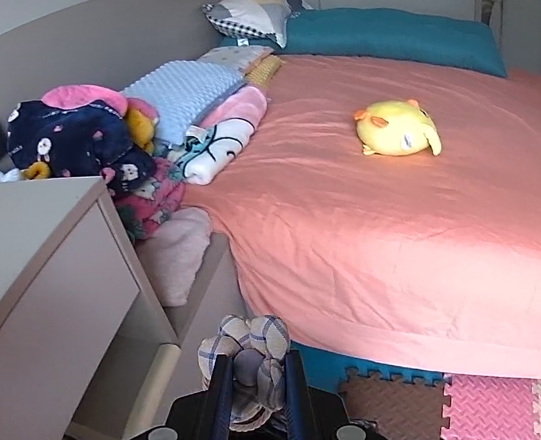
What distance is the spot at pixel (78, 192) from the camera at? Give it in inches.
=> Approximately 14.6 in.
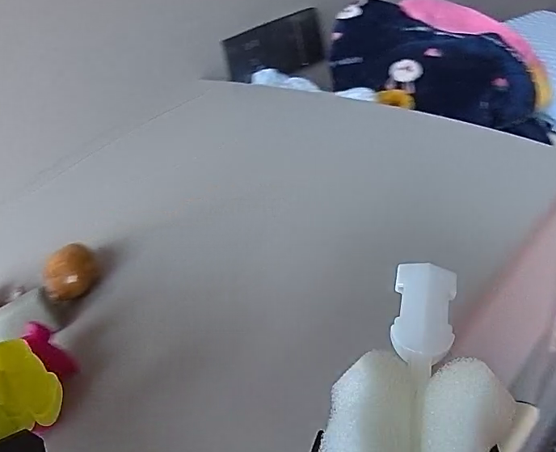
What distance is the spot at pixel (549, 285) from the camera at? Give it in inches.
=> Approximately 13.7 in.
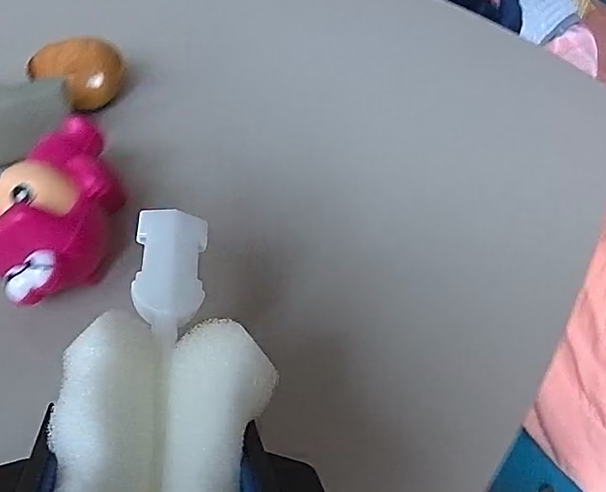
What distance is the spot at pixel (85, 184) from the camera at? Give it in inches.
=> Approximately 6.3 in.
